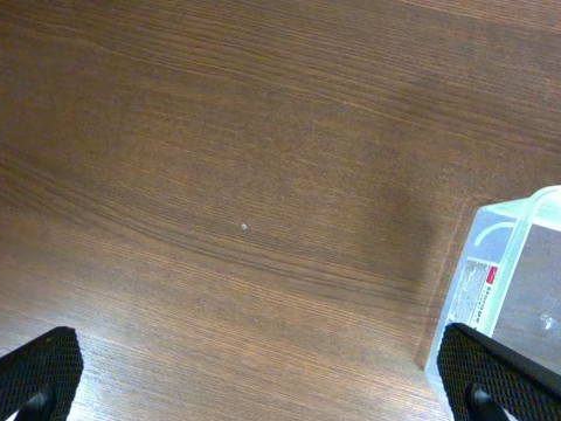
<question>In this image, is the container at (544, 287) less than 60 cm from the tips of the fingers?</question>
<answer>Yes.</answer>
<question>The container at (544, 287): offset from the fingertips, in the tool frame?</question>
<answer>24.3 cm right / 13.0 cm down / 19.3 cm forward.</answer>
